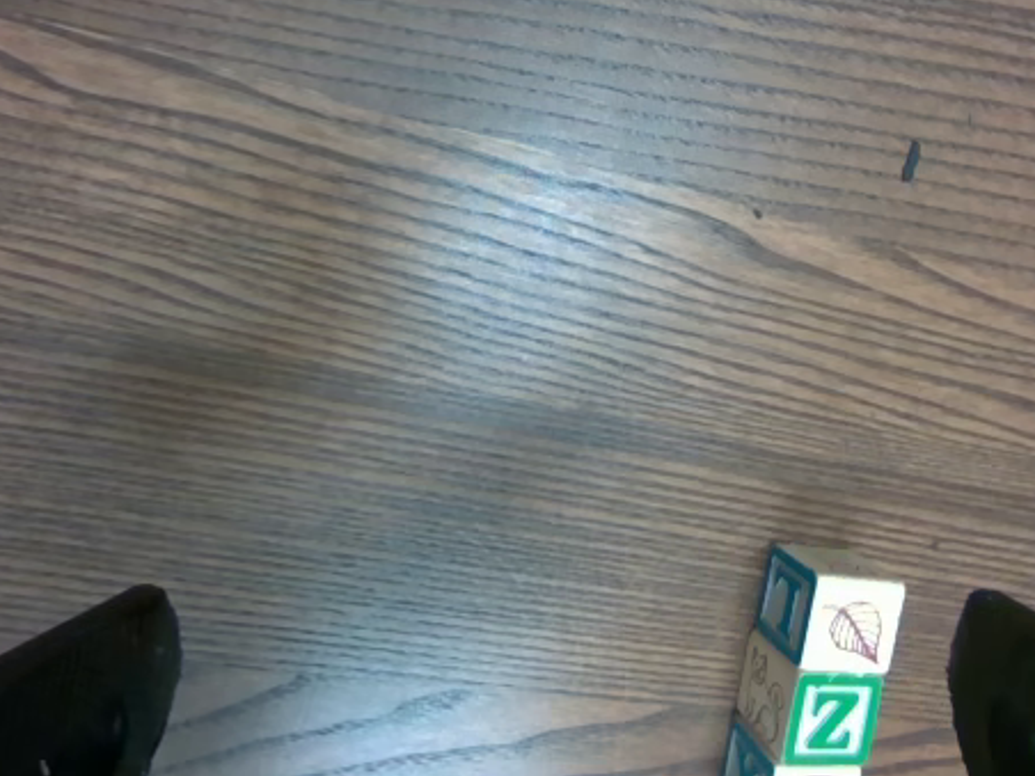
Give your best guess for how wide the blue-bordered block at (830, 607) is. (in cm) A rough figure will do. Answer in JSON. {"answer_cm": 4}
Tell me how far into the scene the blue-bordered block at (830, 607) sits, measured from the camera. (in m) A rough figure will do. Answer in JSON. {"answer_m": 0.22}
